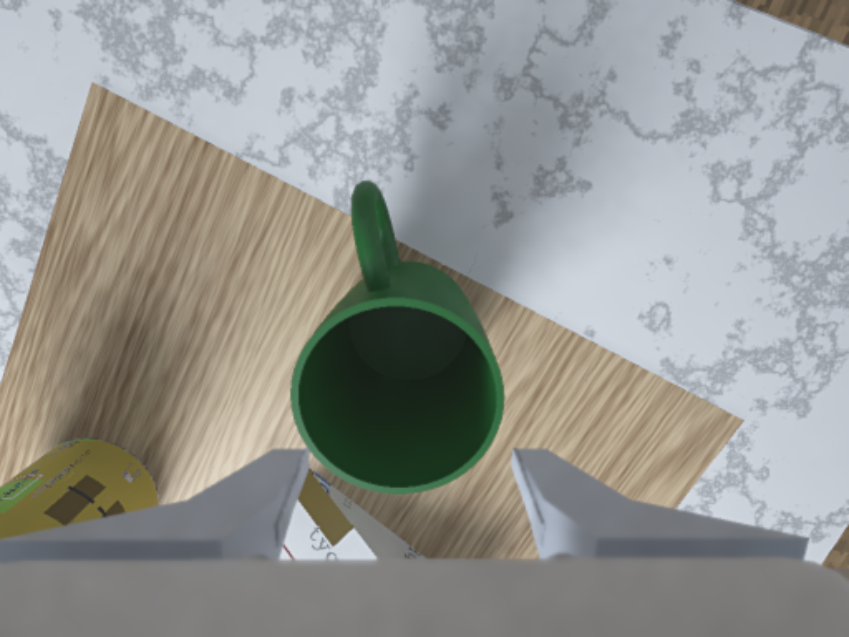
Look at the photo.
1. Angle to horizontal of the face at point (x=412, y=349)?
0°
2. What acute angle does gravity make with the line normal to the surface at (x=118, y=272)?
0°
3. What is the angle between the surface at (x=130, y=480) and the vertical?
0°
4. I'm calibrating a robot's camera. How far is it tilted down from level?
74°
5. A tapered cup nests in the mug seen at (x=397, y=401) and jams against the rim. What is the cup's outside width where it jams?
73 millimetres
